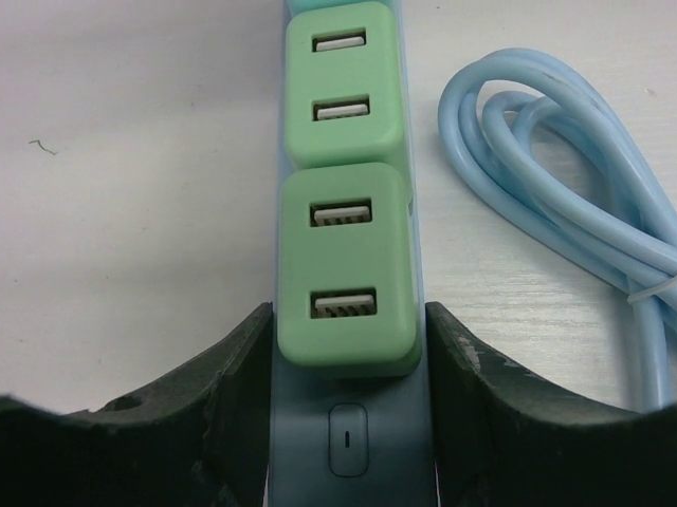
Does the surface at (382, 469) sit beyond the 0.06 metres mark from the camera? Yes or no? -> Yes
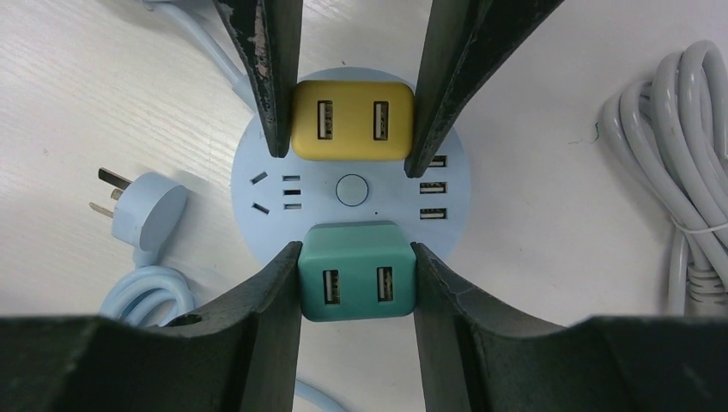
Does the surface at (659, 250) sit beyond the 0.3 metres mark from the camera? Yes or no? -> No
